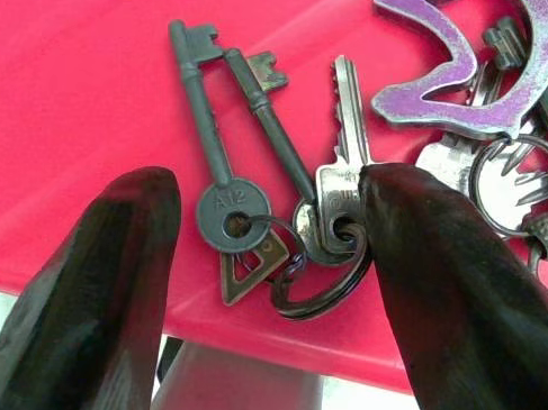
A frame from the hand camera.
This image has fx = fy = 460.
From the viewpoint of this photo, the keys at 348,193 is 4.4 inches away.
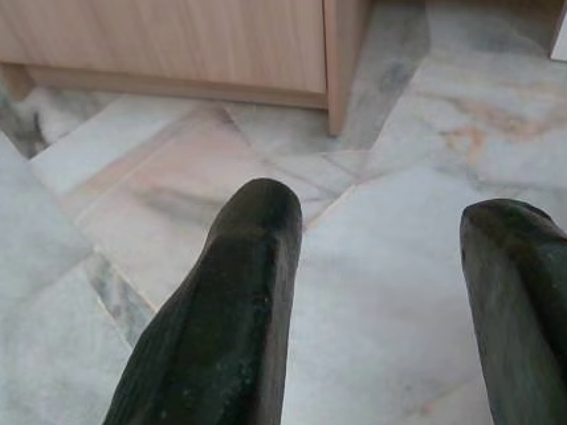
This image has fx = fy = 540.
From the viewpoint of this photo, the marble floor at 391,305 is 26.6 inches away.
